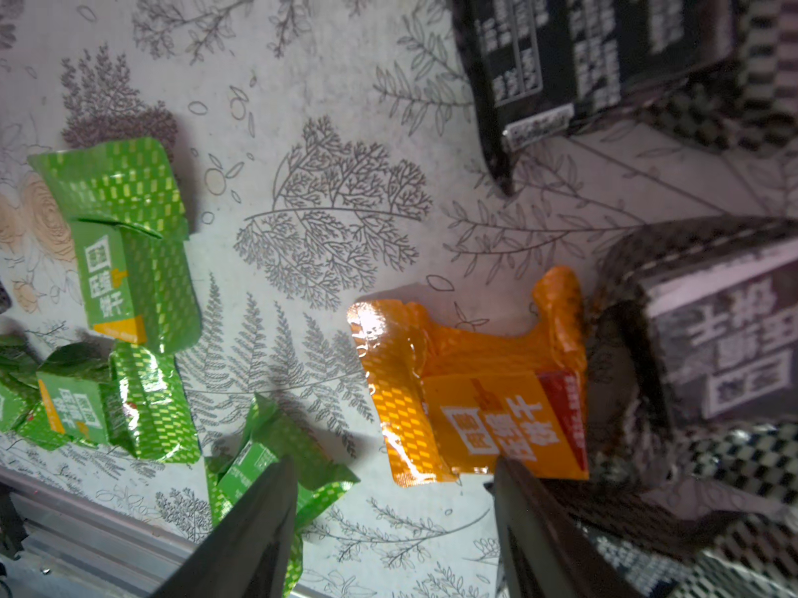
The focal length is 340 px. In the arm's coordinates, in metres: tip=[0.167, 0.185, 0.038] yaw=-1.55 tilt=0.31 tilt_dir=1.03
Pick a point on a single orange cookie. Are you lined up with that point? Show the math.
Single orange cookie: pixel (478, 394)
Spot straight below the gripper: (409, 434)
Offset right in the image ≈ 0.022 m
Offset up in the image ≈ 0.025 m
Image right, in the arm's axes = (cos(yaw), sin(yaw)) = (cos(-1.55), sin(-1.55)) = (0.021, -1.000)
Image up, in the arm's axes = (-sin(yaw), cos(yaw)) = (1.000, 0.021)
Move = offset right × image right + offset up × image up = 0.022 × (0.021, -1.000) + 0.025 × (1.000, 0.021) = (0.025, -0.021) m
Target = tip + move = (0.167, 0.185) + (0.025, -0.021) = (0.192, 0.164) m
Length of the move = √(0.025² + (-0.021)²) = 0.033 m
Lined up (within 0.02 m)? 0.033 ≥ 0.02, so no
